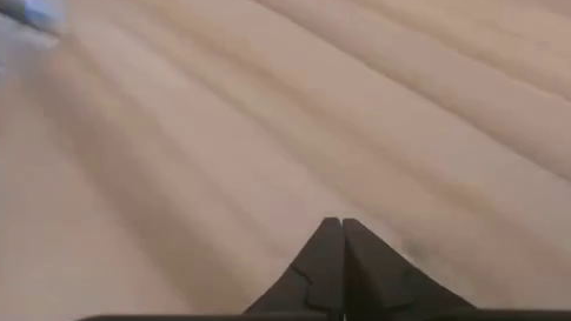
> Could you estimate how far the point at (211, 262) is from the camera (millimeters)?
I'd estimate 189 millimeters.
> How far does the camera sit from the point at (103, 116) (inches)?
Close to 9.9 inches.
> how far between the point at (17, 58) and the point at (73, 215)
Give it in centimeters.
15.9 centimeters or so.
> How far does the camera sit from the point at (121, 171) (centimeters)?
Approximately 23.1 centimeters.
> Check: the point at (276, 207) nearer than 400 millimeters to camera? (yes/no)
Yes.
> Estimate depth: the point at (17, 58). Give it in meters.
0.310 meters or so.
